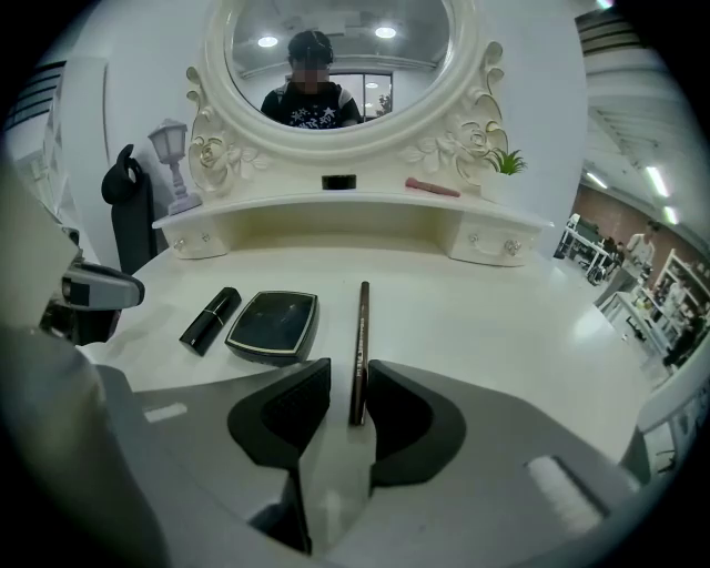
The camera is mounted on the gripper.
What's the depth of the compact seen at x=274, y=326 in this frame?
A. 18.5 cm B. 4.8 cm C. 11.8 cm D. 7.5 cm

C

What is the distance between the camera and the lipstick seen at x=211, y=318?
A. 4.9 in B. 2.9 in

A

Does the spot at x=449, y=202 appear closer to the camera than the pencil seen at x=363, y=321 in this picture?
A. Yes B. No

B

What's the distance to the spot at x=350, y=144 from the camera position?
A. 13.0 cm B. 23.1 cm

B

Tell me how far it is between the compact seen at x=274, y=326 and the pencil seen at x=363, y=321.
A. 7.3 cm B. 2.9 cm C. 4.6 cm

A

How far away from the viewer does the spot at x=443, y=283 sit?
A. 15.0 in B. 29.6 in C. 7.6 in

C

